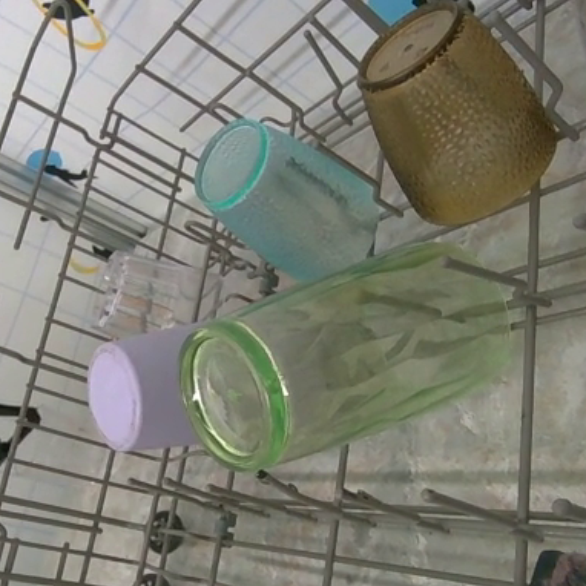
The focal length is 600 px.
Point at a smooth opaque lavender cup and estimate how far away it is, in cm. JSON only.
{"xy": [137, 399], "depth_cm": 30.8}
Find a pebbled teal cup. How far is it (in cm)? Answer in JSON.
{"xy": [292, 189], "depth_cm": 32.9}
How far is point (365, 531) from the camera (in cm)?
35.4
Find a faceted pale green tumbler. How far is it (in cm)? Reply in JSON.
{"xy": [368, 358], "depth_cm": 23.5}
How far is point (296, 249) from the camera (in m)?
0.355
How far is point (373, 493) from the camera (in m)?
0.359
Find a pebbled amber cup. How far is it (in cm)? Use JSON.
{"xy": [459, 112], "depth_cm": 25.1}
